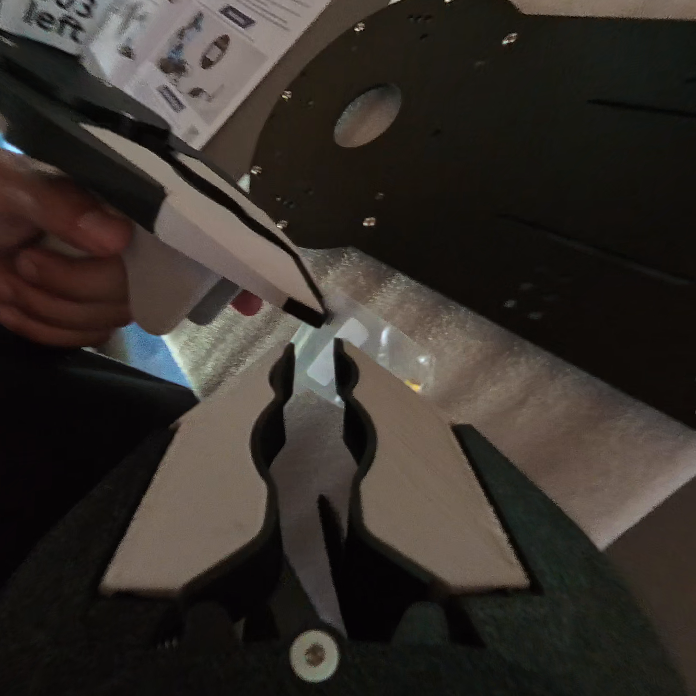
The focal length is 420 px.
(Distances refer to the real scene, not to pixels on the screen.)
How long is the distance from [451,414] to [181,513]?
117mm

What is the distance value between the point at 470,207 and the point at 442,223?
0.041 feet

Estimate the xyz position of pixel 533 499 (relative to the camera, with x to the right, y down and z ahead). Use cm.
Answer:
(3.4, 2.8, 7.7)

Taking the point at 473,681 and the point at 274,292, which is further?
the point at 274,292

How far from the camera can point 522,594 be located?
61 millimetres

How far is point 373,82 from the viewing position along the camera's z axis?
25.0 cm

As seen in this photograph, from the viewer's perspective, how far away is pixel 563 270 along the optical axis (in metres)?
0.16

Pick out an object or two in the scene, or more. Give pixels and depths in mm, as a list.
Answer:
- foam sheet [496,374]: 163 mm
- black plate [550,211]: 172 mm

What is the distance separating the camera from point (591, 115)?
0.18 metres

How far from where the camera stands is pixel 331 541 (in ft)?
0.54

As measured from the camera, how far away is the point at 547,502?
0.251 ft

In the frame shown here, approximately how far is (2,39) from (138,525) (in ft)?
0.62

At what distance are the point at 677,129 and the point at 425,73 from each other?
12.1cm

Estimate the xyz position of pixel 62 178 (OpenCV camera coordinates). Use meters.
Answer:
(-0.107, -0.062, 0.157)

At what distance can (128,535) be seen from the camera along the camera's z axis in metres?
0.07

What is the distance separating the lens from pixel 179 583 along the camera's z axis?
5.9 cm
